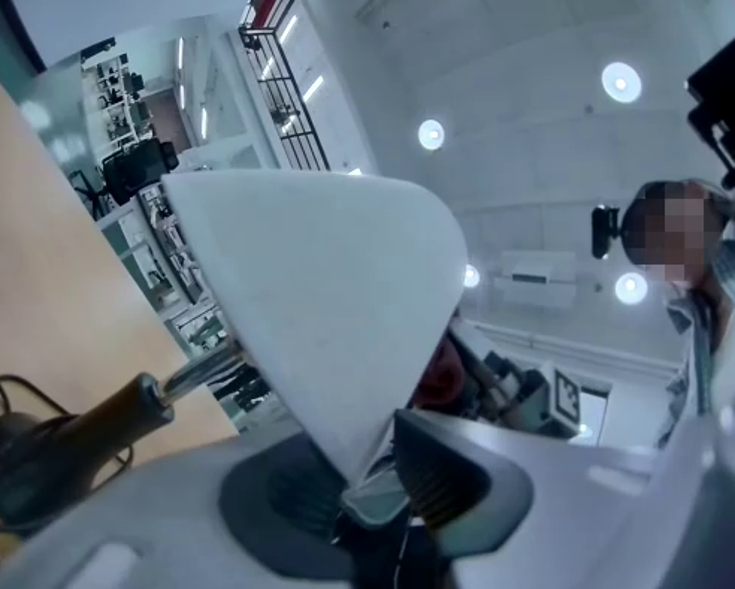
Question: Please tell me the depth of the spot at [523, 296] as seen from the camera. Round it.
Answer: 3.93 m

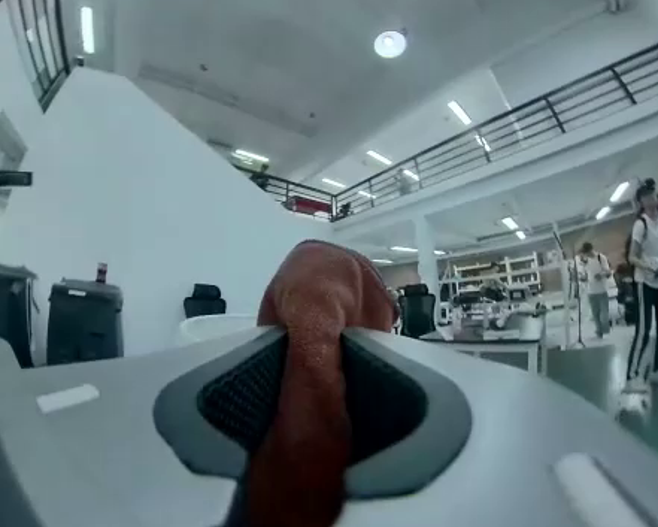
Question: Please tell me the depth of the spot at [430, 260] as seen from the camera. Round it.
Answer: 3.21 m

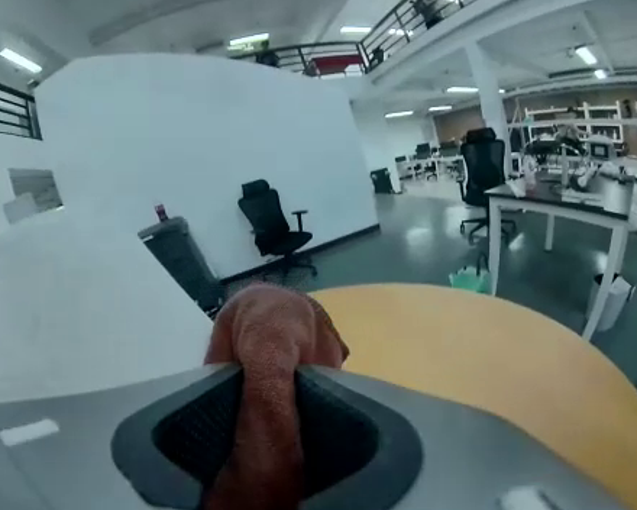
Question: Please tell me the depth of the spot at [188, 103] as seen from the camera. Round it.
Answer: 1.76 m

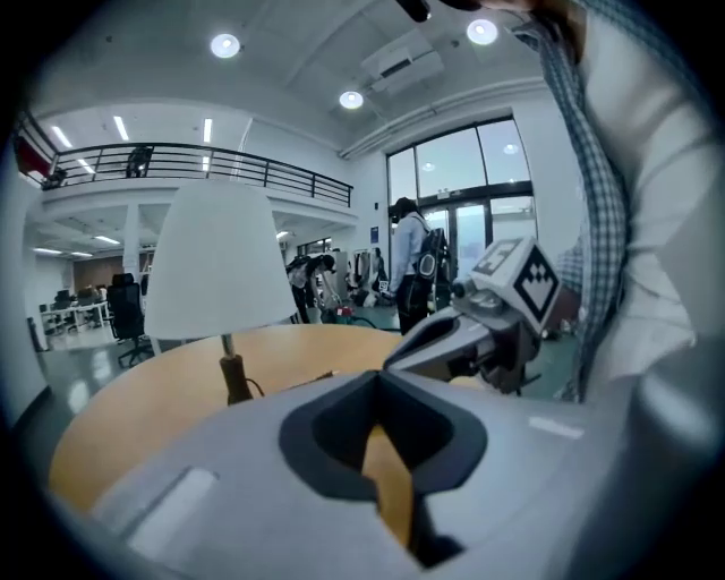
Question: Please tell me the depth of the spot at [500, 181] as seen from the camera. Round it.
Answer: 2.34 m

